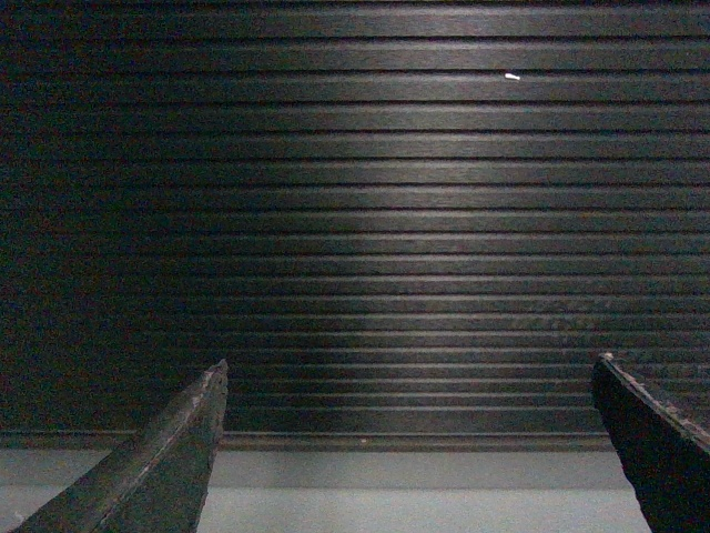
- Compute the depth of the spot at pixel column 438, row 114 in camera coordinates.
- 34.9 centimeters
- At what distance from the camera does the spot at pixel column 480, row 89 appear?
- 34.1 centimeters
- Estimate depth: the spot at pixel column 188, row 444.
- 7.9 centimeters
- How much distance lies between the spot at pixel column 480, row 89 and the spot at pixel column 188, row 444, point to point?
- 33.7 centimeters
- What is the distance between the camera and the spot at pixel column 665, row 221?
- 38.9 centimeters
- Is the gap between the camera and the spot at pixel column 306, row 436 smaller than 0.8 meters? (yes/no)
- yes
